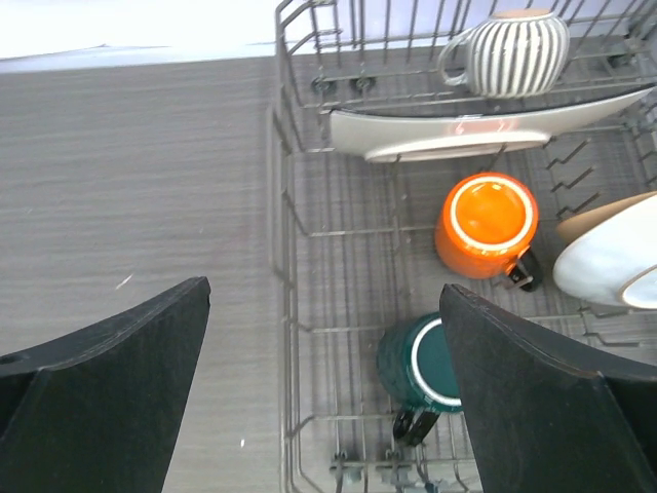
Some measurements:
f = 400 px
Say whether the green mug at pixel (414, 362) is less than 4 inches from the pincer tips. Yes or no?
No
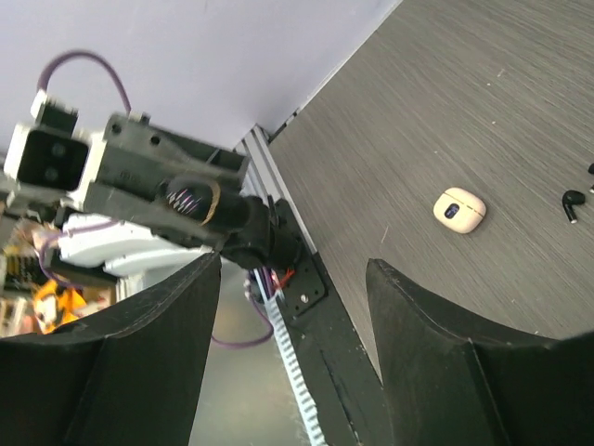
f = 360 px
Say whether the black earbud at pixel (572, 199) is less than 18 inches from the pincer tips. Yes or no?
Yes
